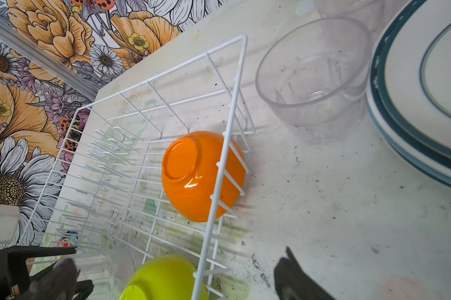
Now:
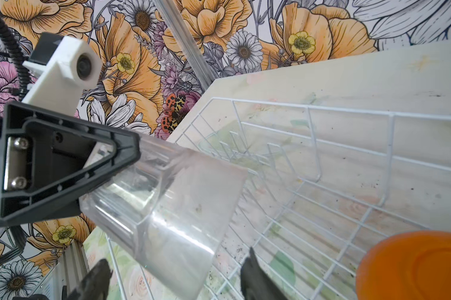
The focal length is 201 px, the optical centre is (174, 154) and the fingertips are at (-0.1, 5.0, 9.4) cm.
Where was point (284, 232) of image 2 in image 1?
[148, 184]
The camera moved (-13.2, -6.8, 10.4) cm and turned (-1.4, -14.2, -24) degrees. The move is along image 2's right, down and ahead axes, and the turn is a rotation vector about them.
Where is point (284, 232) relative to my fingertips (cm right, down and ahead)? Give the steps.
Same point in image 1: (148, 184)
Lens distortion: small
With the camera's turn undone = (148, 184) rotated by (1.4, 14.2, 24) degrees = (188, 176)
Parallax in x = 188 - 284 = -96 px
Pixels from centre = 188 - 174 = 14 px
Depth = (focal length · move right - pixels from centre · move ahead) / parallax = (201 · (-13.2) - 14 · 10.4) / (-96) = (-2653.2 - 145.6) / (-96) = -2798.8 / (-96) = 29.2 cm
Right of the camera ≈ 16.0 cm
Down from the camera ≈ 10.6 cm
From the fingertips = (right, down, depth) - fingertips = (16.0, 10.6, 29.2) - (-0.1, 5.0, 9.4) = (16.1, 5.6, 19.8) cm
Between the fingers? no
